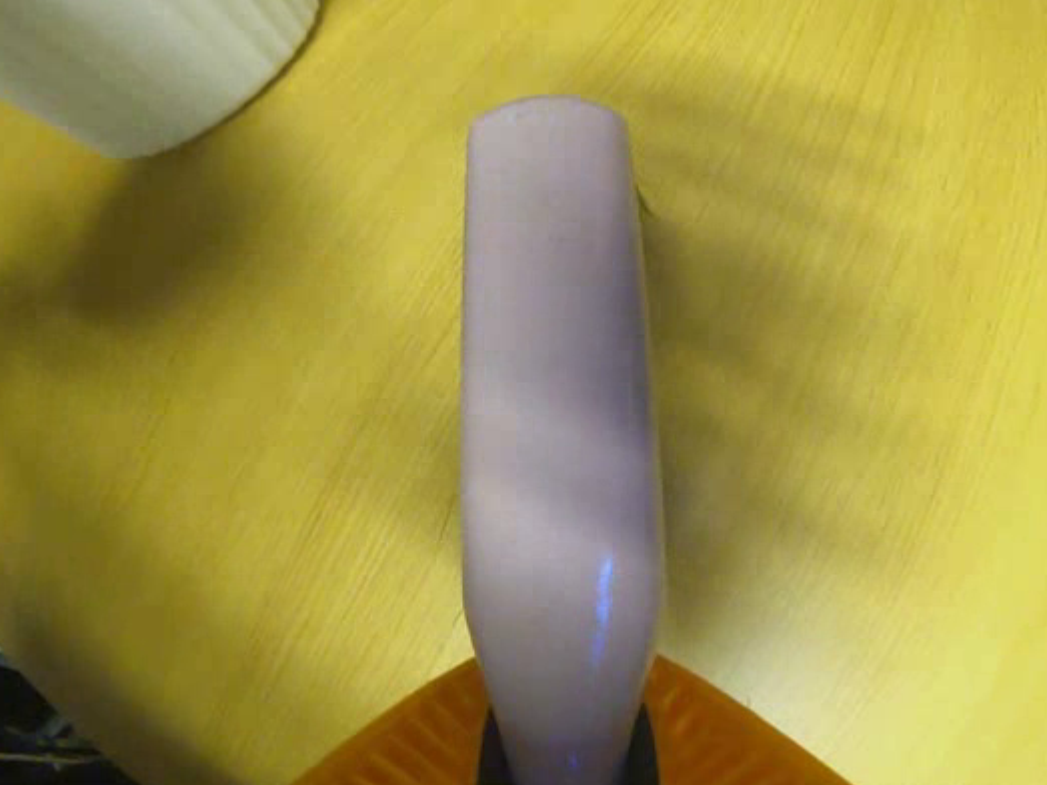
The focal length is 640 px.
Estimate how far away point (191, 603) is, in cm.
19.7
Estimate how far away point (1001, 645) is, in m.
0.159
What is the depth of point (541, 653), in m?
0.098
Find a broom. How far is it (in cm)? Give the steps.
Location: (559, 439)
Edge pixels: (465, 608), (659, 607)
Size in pixels = √((659 - 465)² + (608 - 607)²) = 194 px
Actual size ≈ 3.2 cm
Distance from the camera = focal length × actual size / size in pixels = 640 × 3.2 / 194 = 10.6 cm
